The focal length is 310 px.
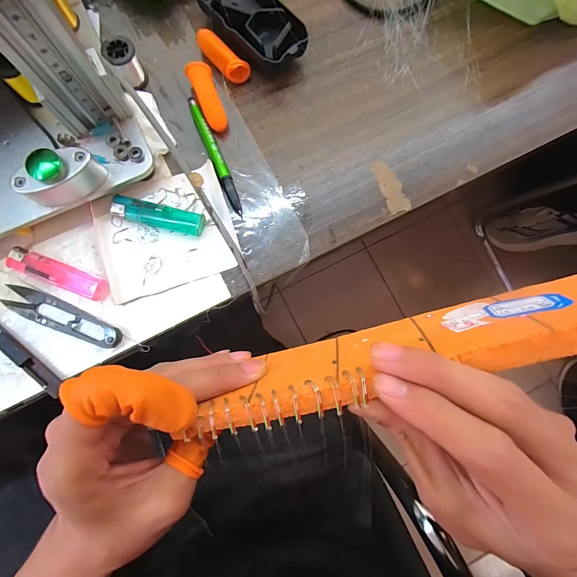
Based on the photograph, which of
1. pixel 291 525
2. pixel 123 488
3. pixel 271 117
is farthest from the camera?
pixel 291 525

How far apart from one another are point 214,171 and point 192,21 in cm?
16.3

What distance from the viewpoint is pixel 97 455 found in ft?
0.428

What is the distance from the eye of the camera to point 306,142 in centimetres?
28.8

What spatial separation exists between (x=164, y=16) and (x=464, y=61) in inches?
11.50

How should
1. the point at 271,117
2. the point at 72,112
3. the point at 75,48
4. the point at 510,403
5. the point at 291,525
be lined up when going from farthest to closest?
1. the point at 291,525
2. the point at 271,117
3. the point at 72,112
4. the point at 75,48
5. the point at 510,403

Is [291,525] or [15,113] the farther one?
[291,525]

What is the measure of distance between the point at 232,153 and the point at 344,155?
0.336 ft

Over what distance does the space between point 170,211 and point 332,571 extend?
365 millimetres

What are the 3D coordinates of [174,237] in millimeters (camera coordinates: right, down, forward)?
(-98, -44, 267)

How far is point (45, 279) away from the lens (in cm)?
25.4

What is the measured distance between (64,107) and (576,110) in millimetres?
455

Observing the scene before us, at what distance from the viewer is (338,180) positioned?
28.3 centimetres

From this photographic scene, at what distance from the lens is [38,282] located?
255 millimetres

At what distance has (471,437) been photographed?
0.361ft

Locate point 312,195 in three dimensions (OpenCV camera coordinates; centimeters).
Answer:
(2.2, -8.4, 28.0)

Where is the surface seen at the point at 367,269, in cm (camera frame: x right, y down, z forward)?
(24.9, -5.9, 97.8)

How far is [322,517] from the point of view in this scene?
12.79 inches

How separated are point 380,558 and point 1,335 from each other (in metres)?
0.391

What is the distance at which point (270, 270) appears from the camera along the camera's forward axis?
26.8cm

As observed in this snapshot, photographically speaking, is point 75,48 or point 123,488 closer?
point 123,488

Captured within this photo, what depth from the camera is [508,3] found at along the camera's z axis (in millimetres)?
300

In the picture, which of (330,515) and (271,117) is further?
(330,515)
